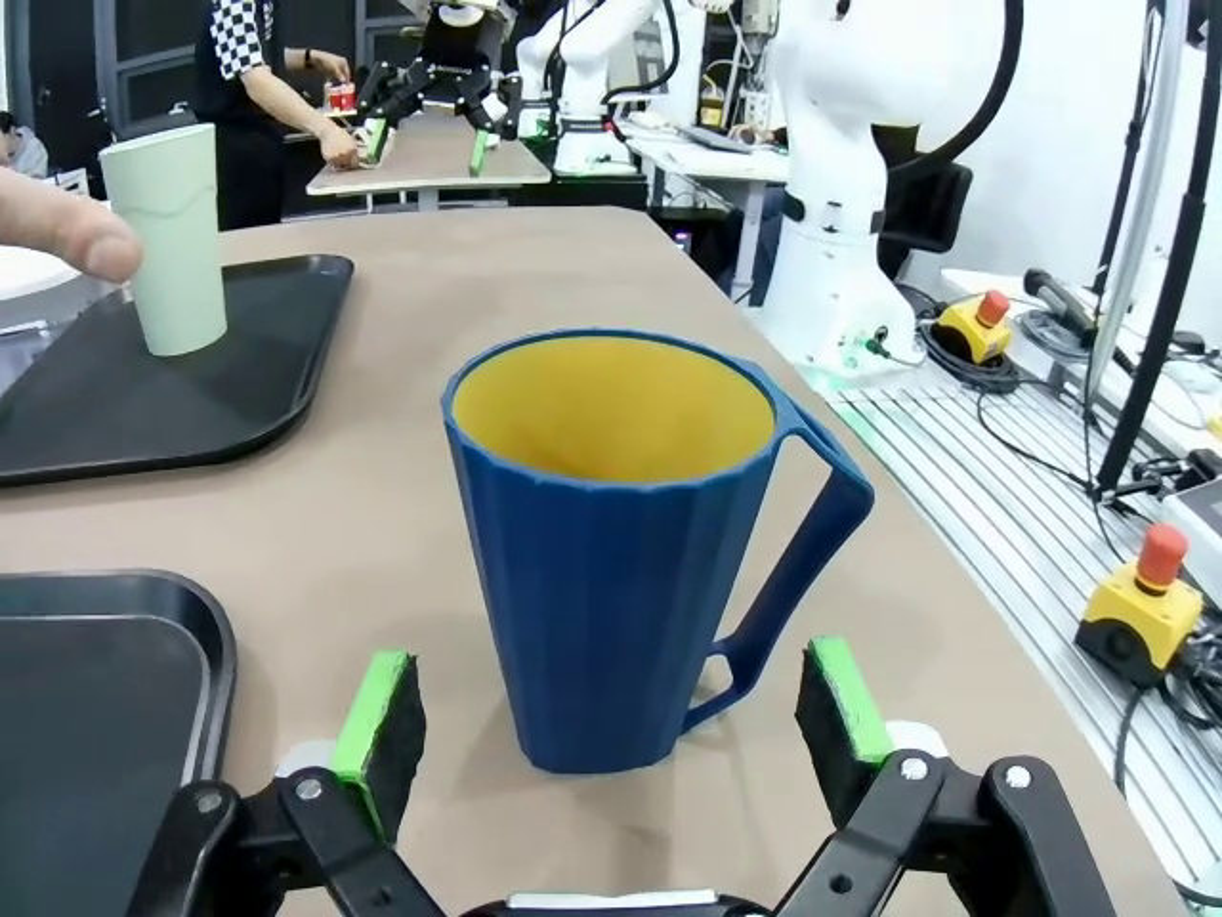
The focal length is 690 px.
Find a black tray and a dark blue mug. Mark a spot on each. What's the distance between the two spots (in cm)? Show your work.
Black tray: at (230, 392), depth ~ 37.6 cm
Dark blue mug: at (621, 564), depth ~ 13.6 cm
Difference in the image plane ~ 24.2 cm
Depth difference = 37.6 - 13.6 = 24.0 cm
Total distance = sqrt(difference in the image plane**2 + depth difference**2) = sqrt(24.2**2 + 24.0**2) = 34.1 cm
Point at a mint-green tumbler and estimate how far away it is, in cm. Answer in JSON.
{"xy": [165, 237], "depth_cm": 37.9}
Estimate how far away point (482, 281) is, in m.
0.56
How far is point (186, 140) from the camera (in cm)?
35.7
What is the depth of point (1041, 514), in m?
0.55
